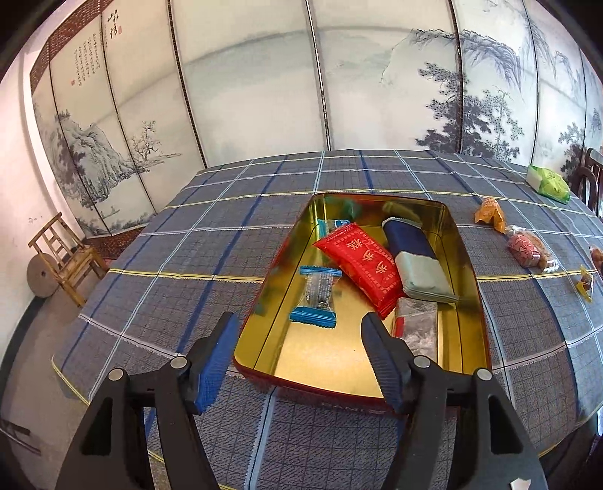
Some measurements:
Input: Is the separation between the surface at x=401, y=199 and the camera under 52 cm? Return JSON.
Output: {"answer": true}
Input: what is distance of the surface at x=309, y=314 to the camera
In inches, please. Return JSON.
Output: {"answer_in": 8.2}
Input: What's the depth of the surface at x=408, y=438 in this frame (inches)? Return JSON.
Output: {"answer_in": 1.6}
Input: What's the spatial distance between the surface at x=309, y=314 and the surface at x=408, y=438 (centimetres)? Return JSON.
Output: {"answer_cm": 16.8}
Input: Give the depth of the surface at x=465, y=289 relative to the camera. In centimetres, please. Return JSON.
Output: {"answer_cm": 17.2}
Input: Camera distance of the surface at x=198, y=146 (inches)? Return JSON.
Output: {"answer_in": 31.5}
